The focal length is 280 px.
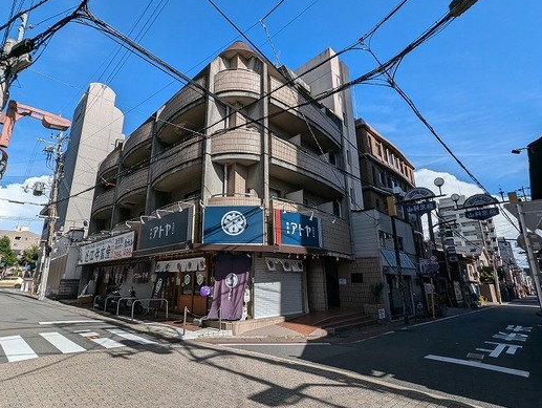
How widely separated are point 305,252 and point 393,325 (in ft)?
21.8

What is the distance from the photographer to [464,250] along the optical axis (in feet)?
170

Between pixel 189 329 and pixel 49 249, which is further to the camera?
pixel 49 249

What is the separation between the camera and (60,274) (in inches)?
1080

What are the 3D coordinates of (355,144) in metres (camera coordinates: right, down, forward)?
(7.56, -5.43, 25.84)

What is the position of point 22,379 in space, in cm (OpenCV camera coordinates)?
(-520, 365, 549)

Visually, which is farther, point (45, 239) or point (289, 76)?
point (45, 239)

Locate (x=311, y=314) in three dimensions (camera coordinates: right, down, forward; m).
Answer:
(2.24, 6.16, 15.84)

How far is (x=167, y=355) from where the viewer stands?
7879 mm

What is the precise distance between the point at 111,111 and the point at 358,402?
42.0 metres

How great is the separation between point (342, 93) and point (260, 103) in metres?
11.6

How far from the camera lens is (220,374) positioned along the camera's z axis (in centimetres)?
626

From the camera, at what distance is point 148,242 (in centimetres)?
1572

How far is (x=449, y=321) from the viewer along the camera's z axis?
61.4 ft

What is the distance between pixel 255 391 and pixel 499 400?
4.58 m

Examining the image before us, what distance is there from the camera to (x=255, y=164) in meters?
15.6

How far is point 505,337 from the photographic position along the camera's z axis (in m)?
12.7

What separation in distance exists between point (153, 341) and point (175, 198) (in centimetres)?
1150

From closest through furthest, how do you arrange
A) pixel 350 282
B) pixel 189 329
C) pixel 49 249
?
pixel 189 329
pixel 350 282
pixel 49 249

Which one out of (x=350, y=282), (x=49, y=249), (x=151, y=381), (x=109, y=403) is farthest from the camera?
(x=49, y=249)

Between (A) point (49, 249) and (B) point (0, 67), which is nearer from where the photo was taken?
(B) point (0, 67)

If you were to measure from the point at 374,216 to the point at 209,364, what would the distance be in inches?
607

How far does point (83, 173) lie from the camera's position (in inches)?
1266
